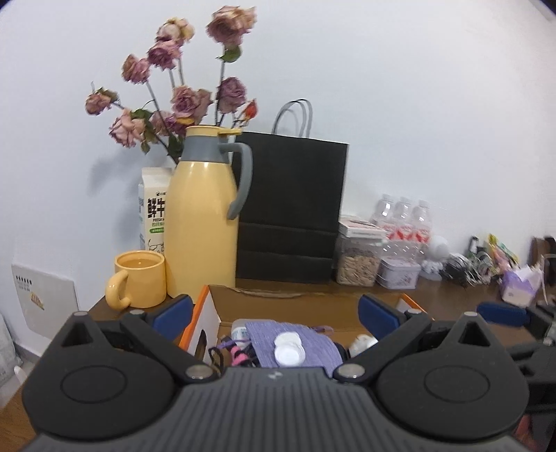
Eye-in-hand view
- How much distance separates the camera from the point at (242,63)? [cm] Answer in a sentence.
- Along the camera's viewing axis, the point at (242,63) is 58.1 cm out.
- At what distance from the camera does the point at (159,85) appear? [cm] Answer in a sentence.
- The picture puts the point at (159,85) at a depth of 57.7 cm.
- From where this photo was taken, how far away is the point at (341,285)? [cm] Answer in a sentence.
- Along the camera's viewing axis, the point at (341,285) is 60.1 cm out.
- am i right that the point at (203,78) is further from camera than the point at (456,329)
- yep
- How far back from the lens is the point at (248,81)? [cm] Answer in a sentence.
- The point at (248,81) has a depth from the camera of 59.6 cm.
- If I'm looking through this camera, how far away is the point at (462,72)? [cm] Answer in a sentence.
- From the viewpoint of this photo, the point at (462,72) is 59.7 cm away.
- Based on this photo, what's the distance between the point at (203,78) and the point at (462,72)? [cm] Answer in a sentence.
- Taking depth into account, the point at (203,78) and the point at (462,72) are 85.3 cm apart.
